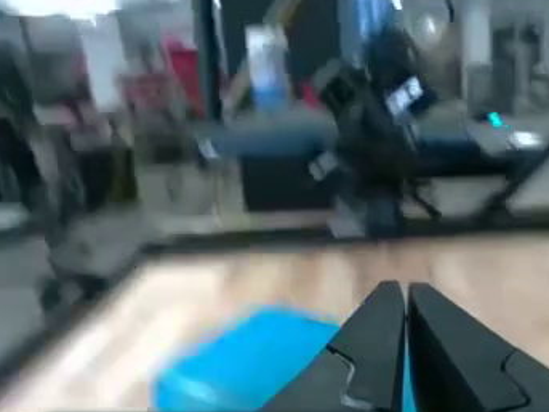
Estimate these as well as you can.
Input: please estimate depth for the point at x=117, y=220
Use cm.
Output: 399.5
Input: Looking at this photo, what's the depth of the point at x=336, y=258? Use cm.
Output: 70.2
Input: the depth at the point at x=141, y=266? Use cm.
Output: 78.2
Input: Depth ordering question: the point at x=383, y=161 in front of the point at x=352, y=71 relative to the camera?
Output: no
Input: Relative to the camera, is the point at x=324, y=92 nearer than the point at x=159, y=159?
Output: yes
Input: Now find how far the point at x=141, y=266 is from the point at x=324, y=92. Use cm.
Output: 37.6
